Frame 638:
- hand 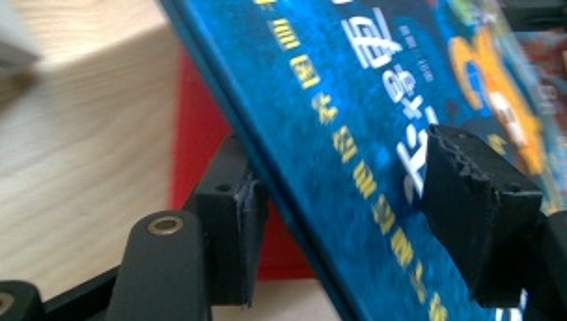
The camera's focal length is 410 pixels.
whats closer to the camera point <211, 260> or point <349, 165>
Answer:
Point <211, 260>
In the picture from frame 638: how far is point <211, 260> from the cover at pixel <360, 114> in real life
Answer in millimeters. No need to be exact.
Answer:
Around 56 mm
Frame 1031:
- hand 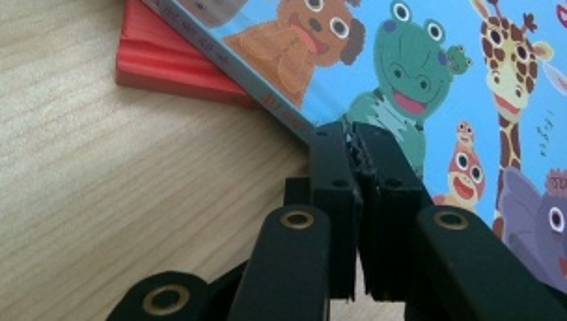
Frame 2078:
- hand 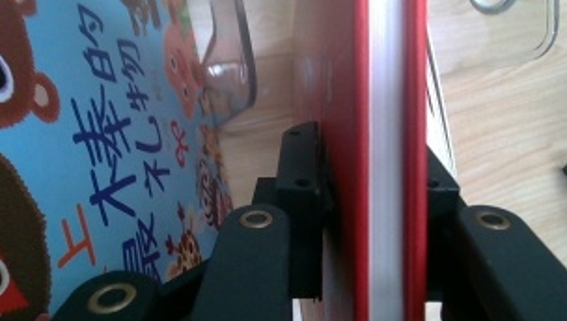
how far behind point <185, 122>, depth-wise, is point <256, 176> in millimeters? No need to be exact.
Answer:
Around 82 mm
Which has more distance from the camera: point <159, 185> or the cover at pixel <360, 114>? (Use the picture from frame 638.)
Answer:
Point <159, 185>
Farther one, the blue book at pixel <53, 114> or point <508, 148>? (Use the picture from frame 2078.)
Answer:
Point <508, 148>
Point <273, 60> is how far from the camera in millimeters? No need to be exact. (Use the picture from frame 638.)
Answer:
Around 107 mm
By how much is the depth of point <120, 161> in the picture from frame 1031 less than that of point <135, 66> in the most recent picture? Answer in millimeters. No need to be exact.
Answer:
65 mm
